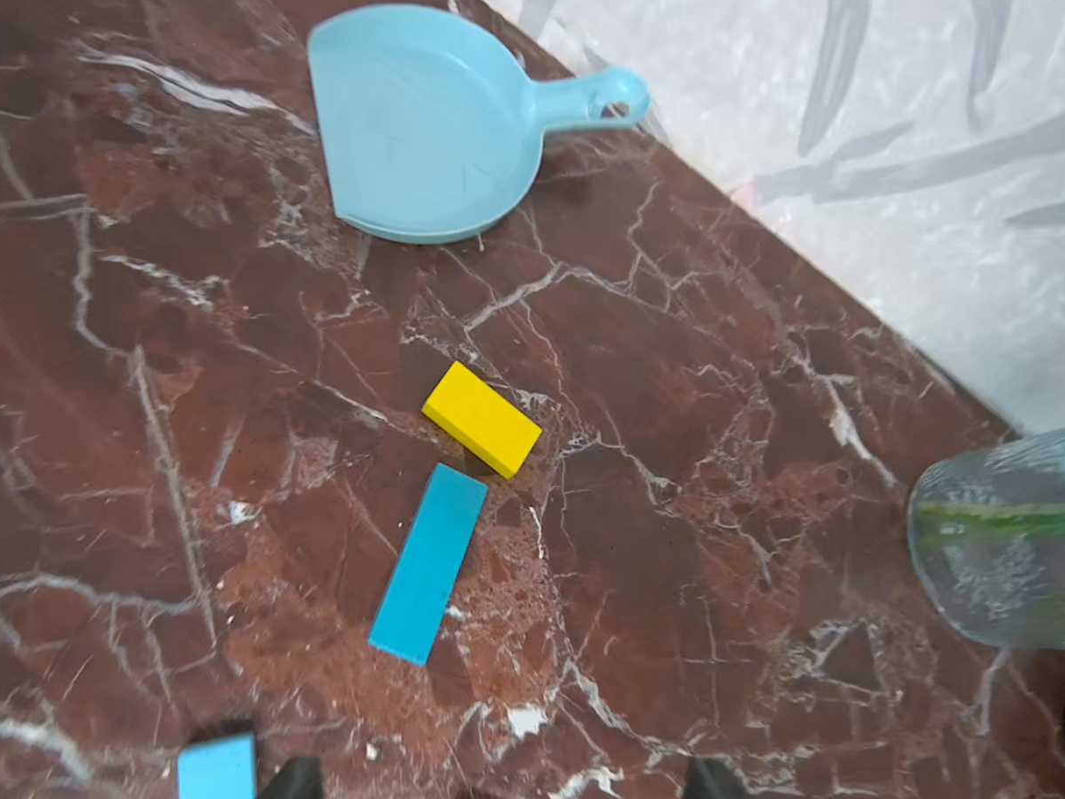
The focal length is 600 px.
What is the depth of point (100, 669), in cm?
25.8
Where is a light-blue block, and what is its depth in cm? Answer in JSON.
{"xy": [426, 573], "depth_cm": 29.4}
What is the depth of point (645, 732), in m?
0.324
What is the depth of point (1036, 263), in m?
0.406
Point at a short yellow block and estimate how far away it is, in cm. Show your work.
Position in the image: (467, 407)
Edges: (438, 385), (527, 455)
Span in pixels = √((527 − 438)² + (455 − 385)²) = 113 px
Real span ≈ 6.0 cm
Depth = focal length × real span / span in pixels = 600 × 6.0 / 113 = 31.9 cm
